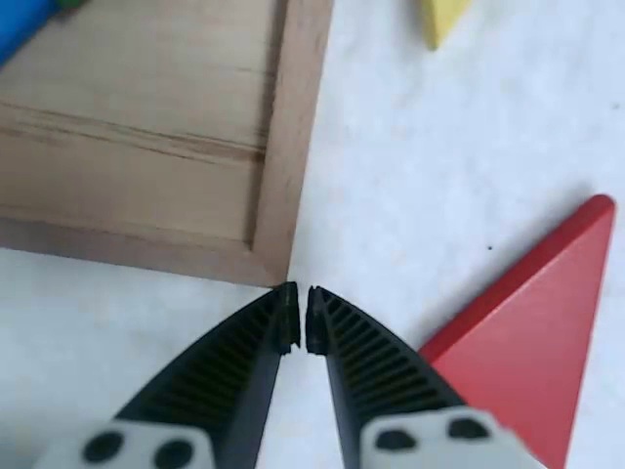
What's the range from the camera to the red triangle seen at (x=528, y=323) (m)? about 0.128 meters
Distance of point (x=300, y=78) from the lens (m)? about 0.105 meters
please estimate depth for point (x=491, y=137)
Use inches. about 4.6 inches
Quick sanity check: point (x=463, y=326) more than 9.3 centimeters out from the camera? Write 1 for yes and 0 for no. 1
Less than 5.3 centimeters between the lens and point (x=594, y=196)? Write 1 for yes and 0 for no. 0
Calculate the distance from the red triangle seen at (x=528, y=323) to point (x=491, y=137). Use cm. about 5.5 centimeters
